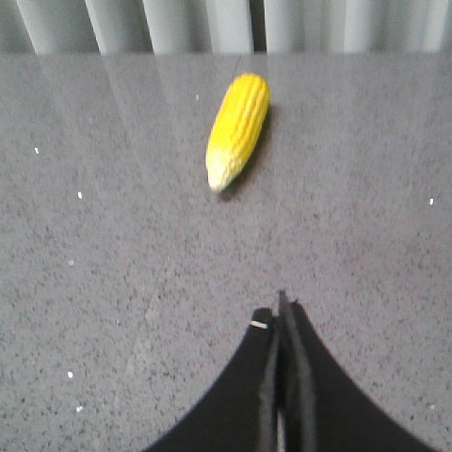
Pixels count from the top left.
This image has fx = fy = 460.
Horizontally, the corn is offset from the gripper to the left.
Along the tool axis, the corn sits beyond the tool tip by 37.3 cm.
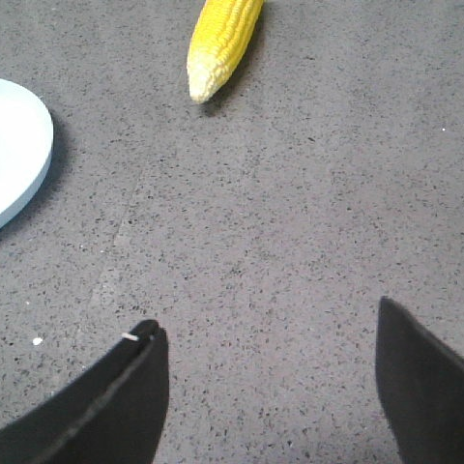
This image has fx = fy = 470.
Horizontally, the corn is offset from the gripper to the left.
Along the tool axis, the corn sits beyond the tool tip by 33.6 cm.
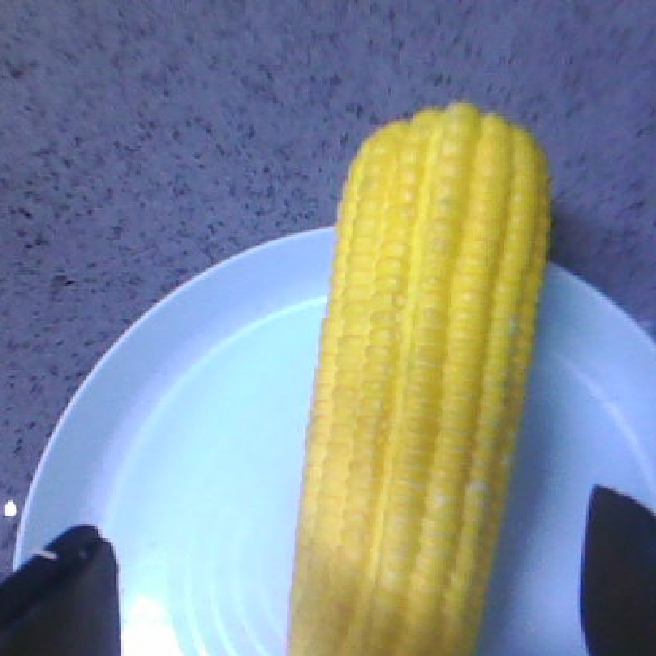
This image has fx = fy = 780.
Horizontally, the corn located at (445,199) is offset from the gripper to the right.
Along the tool axis, the plate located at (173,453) sits beyond the tool tip by 10.8 cm.
